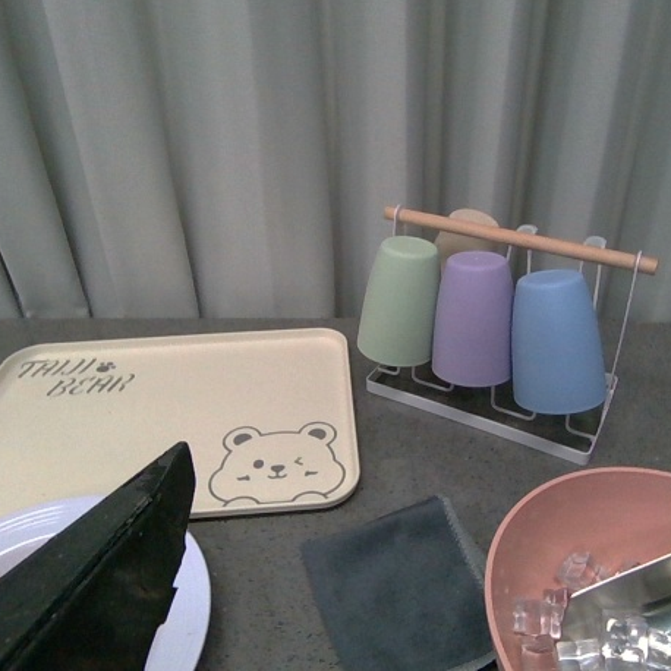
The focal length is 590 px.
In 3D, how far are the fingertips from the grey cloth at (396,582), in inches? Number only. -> 13.4
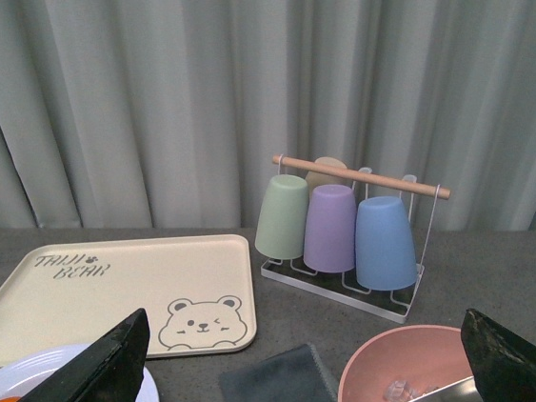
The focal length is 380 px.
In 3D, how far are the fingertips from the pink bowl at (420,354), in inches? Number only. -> 12.9
